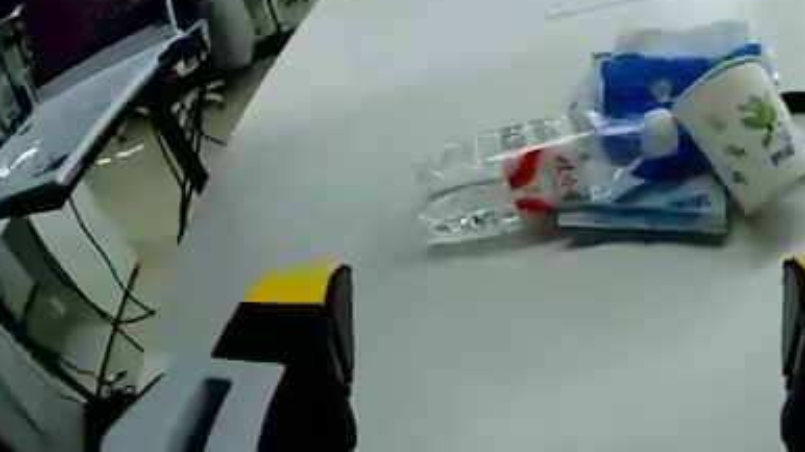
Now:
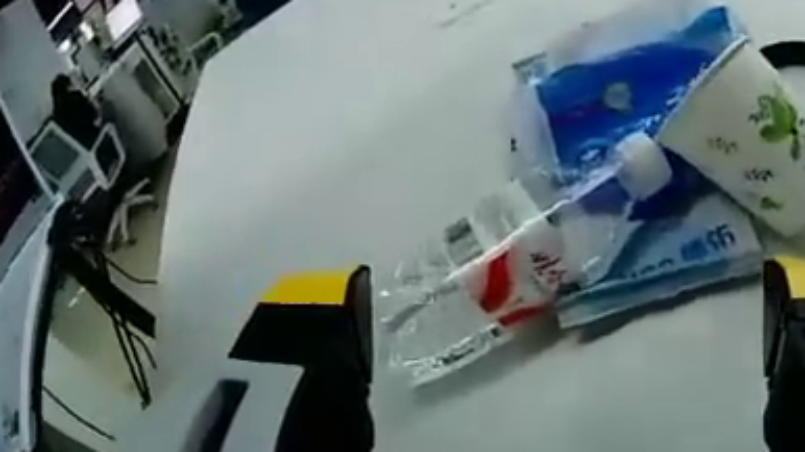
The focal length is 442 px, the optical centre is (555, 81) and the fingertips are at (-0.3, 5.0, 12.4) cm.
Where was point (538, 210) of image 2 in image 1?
[573, 132]
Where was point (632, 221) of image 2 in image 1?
[640, 177]
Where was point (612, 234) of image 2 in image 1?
[619, 172]
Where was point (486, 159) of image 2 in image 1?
[551, 104]
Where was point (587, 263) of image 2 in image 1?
[594, 187]
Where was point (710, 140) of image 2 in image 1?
[706, 117]
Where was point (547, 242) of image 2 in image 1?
[572, 153]
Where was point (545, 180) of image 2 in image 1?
[587, 120]
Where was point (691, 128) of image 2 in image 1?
[696, 105]
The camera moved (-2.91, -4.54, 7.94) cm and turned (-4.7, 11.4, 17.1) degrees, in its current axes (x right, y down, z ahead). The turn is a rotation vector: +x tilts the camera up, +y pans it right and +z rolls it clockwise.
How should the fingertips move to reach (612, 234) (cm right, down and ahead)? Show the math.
In image 1: (619, 172)
Lens distortion: small
Corrected for the turn = (619, 172) rotated by (4.7, -11.4, -17.1) degrees = (550, 125)
Shift in y = 125 − 234 = -109 px
Pixels from centre = 125 − 81 = 44 px
Depth = (focal length × move down − pixels from centre × move ahead) / shift = (442 × (-4.54) − 44 × 7.94) / (-109) = (-2006.68 − 349.36) / (-109) = -2356.04 / (-109) = 21.6 cm
Right of the camera ≈ 2.9 cm
Down from the camera ≈ 7.9 cm
Offset = (right, down, depth) − fingertips = (2.9, 7.9, 21.6) − (-0.3, 5.0, 12.4) = (3.2, 2.9, 9.2) cm
Is that point where the fingertips would close? no
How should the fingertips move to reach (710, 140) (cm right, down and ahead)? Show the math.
In image 1: (706, 117)
Lens distortion: small
Corrected for the turn = (706, 117) rotated by (4.7, -11.4, -17.1) degrees = (613, 49)
Shift in x = 613 − 710 = -97 px
Pixels from centre = 613 − 555 = 58 px
Depth = (focal length × move right − pixels from centre × move ahead) / shift = (442 × (-2.91) − 58 × 7.94) / (-97) = (-1286.22 − 460.52) / (-97) = -1746.74 / (-97) = 18.0 cm
Right of the camera ≈ 6.6 cm
Down from the camera ≈ 2.5 cm
Offset = (right, down, depth) − fingertips = (6.6, 2.5, 18.0) − (-0.3, 5.0, 12.4) = (6.9, -2.5, 5.6) cm
Is that point where the fingertips would close? no
